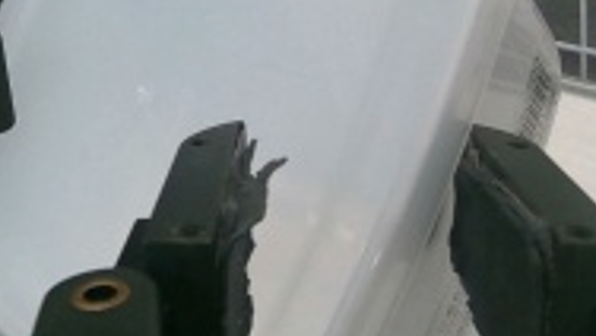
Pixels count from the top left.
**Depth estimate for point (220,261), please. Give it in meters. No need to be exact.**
0.08 m.

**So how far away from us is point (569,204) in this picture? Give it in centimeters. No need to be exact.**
8 cm.

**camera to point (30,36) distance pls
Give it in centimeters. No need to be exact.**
21 cm.

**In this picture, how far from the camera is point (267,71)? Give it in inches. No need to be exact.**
7 in.

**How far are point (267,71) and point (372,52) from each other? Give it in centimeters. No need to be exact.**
3 cm.

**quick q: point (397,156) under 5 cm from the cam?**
No.

